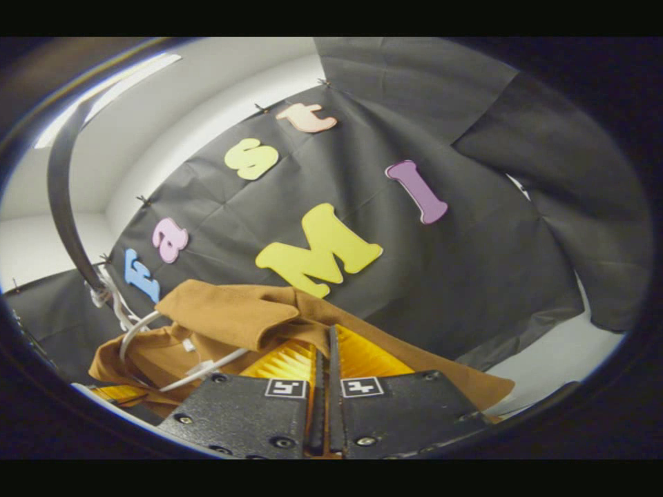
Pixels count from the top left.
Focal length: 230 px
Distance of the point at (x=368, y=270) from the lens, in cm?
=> 78.4 cm
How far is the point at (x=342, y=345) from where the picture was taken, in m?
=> 0.114 m
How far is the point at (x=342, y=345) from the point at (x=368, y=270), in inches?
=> 26.8 in
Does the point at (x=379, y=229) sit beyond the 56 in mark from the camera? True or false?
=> false
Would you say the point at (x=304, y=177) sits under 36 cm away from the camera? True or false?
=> false
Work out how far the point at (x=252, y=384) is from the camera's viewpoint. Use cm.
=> 6.8 cm
